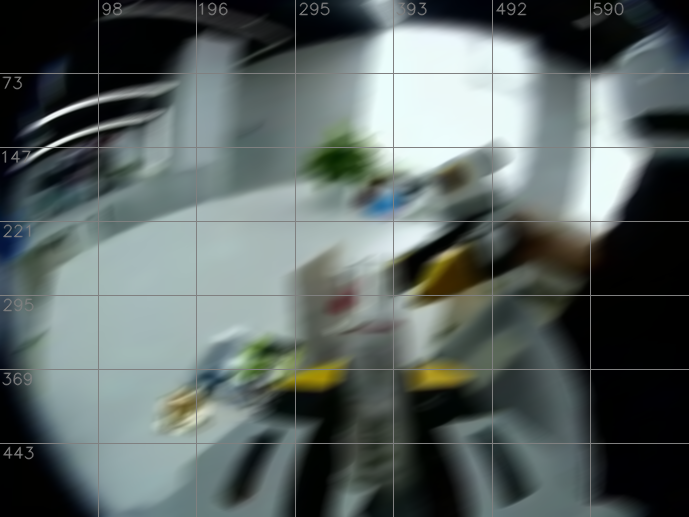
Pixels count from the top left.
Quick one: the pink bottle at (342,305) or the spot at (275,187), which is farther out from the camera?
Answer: the spot at (275,187)
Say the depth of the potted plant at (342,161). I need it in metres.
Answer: 1.00 m
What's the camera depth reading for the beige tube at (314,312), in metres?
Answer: 0.19 m
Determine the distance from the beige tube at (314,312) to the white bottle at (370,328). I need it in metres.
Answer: 0.08 m
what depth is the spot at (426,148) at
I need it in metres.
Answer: 2.07 m
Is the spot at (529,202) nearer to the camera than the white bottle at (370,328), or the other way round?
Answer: the white bottle at (370,328)
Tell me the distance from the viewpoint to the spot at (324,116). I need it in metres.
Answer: 2.32 m
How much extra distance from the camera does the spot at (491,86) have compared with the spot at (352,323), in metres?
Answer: 1.38 m
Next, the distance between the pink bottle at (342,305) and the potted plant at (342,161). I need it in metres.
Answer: 0.91 m
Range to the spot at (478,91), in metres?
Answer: 1.59 m
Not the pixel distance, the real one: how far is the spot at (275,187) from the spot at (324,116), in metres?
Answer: 1.46 m
